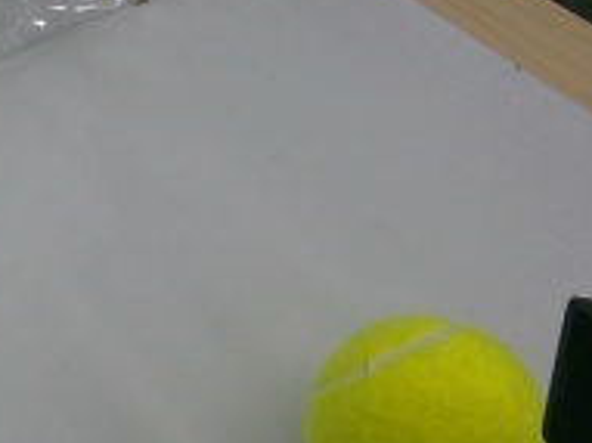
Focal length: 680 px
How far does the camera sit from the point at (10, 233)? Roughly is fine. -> 0.26 metres.
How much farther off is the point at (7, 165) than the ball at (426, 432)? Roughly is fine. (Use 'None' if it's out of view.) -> Around 0.11 metres, I think.
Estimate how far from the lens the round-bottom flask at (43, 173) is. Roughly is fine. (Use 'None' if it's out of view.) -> None
